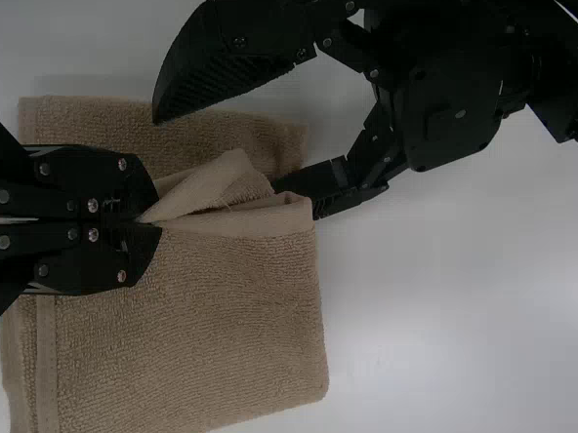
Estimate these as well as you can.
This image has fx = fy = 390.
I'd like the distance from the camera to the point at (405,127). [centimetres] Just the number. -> 19.2
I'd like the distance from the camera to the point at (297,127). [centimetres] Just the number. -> 27.5
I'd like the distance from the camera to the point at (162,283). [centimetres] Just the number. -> 23.3
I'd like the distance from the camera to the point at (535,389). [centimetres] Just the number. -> 43.0
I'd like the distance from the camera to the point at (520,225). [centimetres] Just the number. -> 37.2
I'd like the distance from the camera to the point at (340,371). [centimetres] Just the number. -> 33.3
